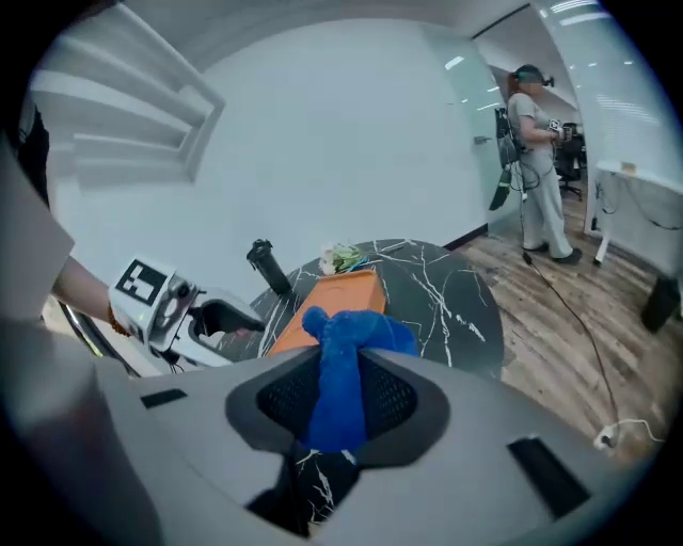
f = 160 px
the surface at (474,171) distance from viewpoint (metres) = 1.172
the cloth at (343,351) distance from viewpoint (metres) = 0.098
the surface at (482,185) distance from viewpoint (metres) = 1.236
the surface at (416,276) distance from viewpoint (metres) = 0.363
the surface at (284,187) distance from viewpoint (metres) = 1.060
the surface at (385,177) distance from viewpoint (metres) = 1.146
